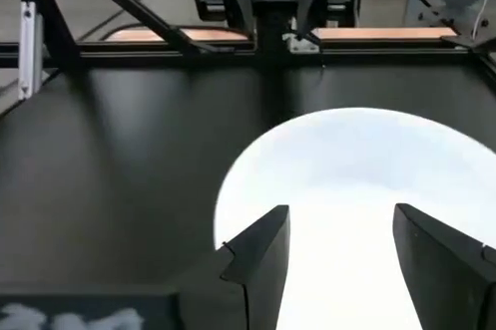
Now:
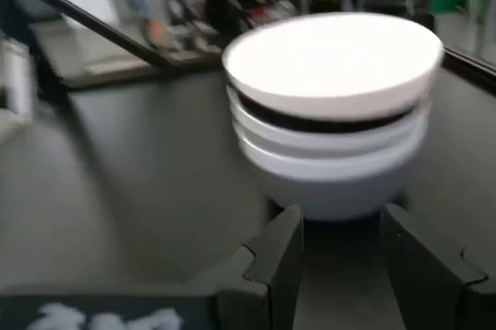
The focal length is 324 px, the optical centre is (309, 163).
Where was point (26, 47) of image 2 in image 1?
[36, 7]
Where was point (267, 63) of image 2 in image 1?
hidden
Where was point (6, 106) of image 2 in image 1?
[16, 65]
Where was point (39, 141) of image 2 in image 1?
[30, 132]
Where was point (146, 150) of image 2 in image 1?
[137, 181]
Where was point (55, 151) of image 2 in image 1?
[41, 154]
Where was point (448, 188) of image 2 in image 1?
out of view
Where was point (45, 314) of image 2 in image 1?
on the gripper
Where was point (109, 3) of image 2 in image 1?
out of view
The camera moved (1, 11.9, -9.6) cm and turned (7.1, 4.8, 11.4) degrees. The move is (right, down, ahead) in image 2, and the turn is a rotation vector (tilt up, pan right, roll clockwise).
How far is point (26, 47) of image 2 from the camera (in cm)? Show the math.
Same point in image 1: (36, 7)
Lens distortion: small
Without the rotation = (36, 7) rotated by (-7.1, -4.8, -11.4) degrees = (-24, 104)
Shift in y = 104 - 47 = 57 px
Pixels from centre = 104 - 163 = -59 px
Depth = (focal length × move down - pixels from centre × move ahead) / shift = (324 × 11.9 - (-59) × (-9.6)) / 57 = (3855.6 - 566.4) / 57 = 3289.2 / 57 = 57.7 cm
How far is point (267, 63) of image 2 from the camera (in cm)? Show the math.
Same point in image 1: hidden, so can't triangulate
Estimated depth ≈ 23.2 cm
